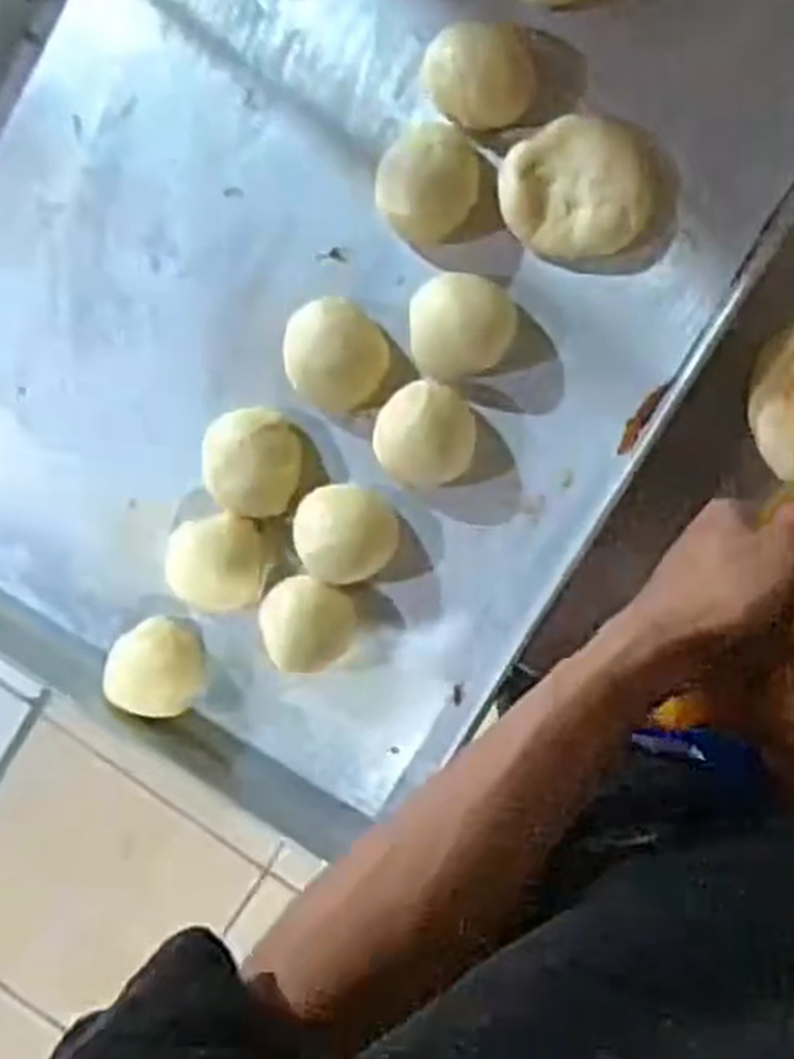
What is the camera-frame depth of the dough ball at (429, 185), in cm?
53.6
